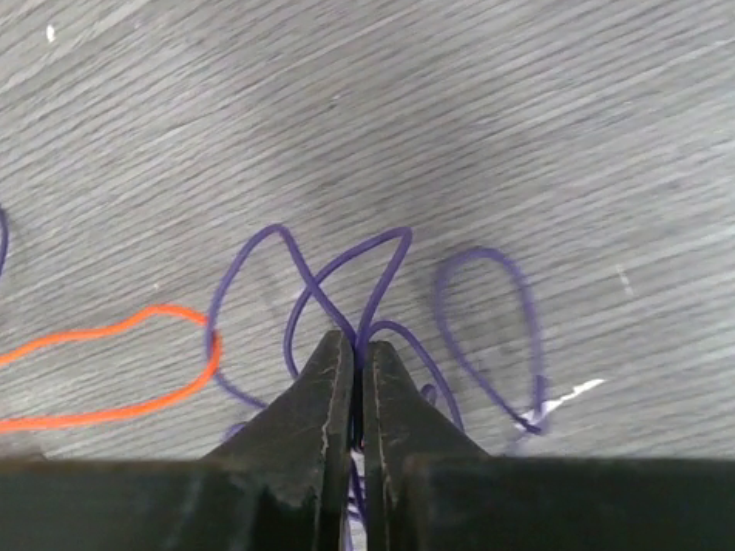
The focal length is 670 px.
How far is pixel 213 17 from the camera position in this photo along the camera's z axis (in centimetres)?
16.6

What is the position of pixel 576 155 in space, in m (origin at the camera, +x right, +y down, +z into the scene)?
(0.048, -0.028, 0.154)

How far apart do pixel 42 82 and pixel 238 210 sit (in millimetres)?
66

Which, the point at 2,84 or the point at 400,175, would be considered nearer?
the point at 400,175

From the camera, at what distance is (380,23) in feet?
0.516

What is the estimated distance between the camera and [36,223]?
7.69 inches

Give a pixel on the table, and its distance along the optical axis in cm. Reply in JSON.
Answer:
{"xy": [717, 91], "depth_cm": 14.3}

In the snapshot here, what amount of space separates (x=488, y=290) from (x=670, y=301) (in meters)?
0.043

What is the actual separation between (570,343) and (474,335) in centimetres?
2.4

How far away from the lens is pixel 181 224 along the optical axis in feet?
0.603

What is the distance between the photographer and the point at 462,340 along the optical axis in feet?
0.564

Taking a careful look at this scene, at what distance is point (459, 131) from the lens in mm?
159

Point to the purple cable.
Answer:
(312,286)

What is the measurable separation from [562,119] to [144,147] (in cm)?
10.9

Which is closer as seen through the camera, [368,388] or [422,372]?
[368,388]

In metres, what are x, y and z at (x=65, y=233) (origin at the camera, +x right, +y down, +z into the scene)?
(-0.088, -0.012, 0.194)

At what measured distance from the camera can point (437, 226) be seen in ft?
0.545

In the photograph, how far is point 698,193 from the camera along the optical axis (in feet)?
0.490
